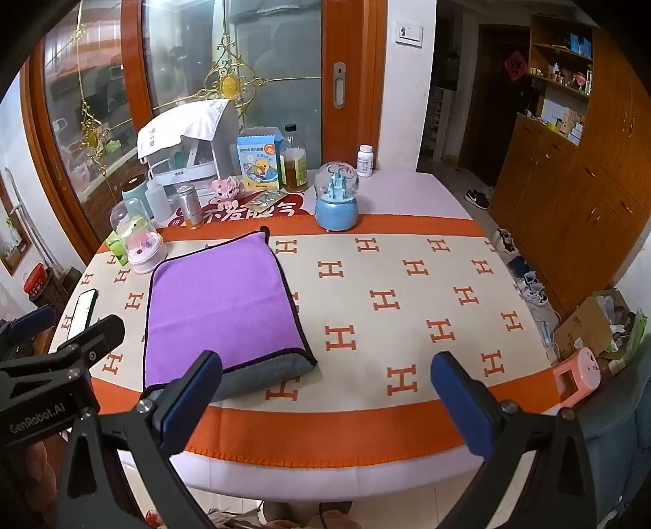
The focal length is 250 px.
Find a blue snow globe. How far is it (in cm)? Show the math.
Pixel: (335, 180)
Edge pixels: (316, 196), (355, 196)
Span in pixels = 355 - 316 = 39 px
Real span ≈ 8.6 cm
Depth = focal length · real span / span in pixels = 250 · 8.6 / 39 = 55.1 cm
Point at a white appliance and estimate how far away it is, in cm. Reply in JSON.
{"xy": [186, 144], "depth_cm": 56.6}
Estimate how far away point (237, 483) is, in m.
0.23
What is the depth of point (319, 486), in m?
0.24
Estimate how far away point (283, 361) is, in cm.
34.1
